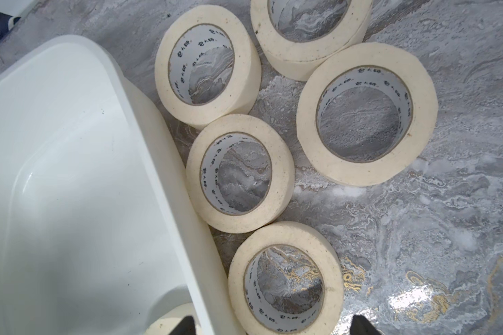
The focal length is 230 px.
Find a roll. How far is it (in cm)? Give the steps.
Position in the image: (207, 27)
Edges: (155, 83), (255, 48)
Apparent size = sqrt((255 - 155)**2 + (83 - 48)**2) = 106 px
Physical size ~ 11.9 cm
Depth = focal length * physical size / apparent size = 230 * 11.9 / 106 = 25.8 cm
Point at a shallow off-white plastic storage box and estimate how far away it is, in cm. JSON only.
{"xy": [87, 249], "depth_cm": 32.3}
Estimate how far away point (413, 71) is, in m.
0.194
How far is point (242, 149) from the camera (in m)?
0.273
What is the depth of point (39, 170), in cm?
34.8
